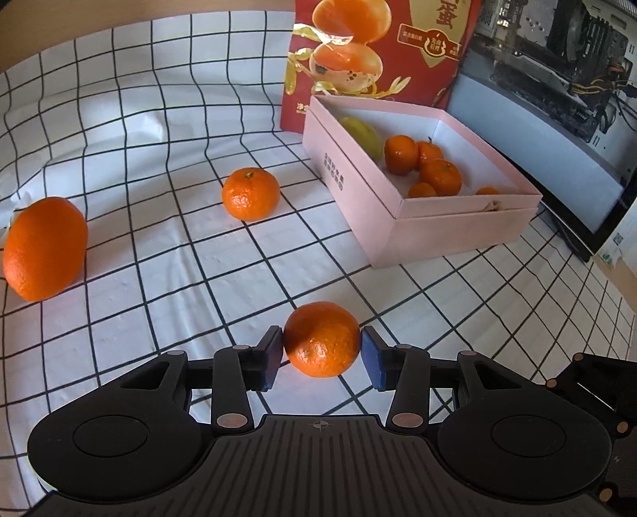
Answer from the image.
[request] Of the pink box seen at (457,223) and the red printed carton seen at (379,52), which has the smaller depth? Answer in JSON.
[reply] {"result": "pink box"}
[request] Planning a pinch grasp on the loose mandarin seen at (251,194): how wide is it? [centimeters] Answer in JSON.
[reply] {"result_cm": 4.7}
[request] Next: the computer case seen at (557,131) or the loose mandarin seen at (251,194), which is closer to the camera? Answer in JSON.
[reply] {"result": "loose mandarin"}
